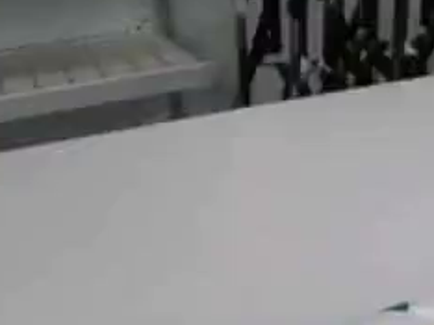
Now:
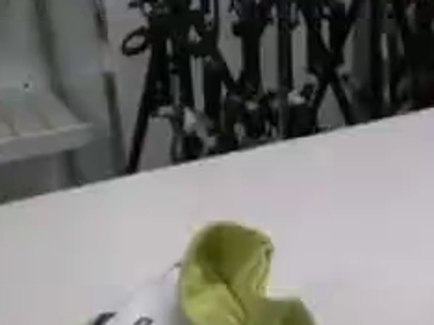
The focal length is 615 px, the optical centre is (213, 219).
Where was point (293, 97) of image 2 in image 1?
[406, 47]
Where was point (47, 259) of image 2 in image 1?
[224, 169]
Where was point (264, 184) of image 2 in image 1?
[429, 112]
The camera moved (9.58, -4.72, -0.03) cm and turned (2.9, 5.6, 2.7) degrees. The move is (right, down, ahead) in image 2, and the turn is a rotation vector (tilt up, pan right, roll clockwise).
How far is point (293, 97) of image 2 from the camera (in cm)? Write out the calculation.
Same point in image 1: (406, 47)
Lens distortion: small
With the camera's turn undone = (406, 47) rotated by (-2.9, -5.6, -2.7) degrees = (333, 77)
Shift in x = 333 - 293 = 40 px
Pixels from centre = 333 - 213 = 120 px
Depth = (focal length · move right - pixels from centre · move ahead) / shift = (615 · 9.58 - 120 · (-0.03)) / 40 = (5891.7 - (-3.6)) / 40 = 5895.3 / 40 = 147.4 cm
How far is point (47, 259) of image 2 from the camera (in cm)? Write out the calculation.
Same point in image 1: (224, 169)
Lens distortion: small
With the camera's turn undone = (224, 169) rotated by (-2.9, -5.6, -2.7) degrees = (162, 201)
Shift in x = 162 - 47 = 115 px
Pixels from centre = 162 - 213 = -51 px
Depth = (focal length · move right - pixels from centre · move ahead) / shift = (615 · 9.58 - (-51) · (-0.03)) / 115 = (5891.7 - 1.53) / 115 = 5890.17 / 115 = 51.2 cm
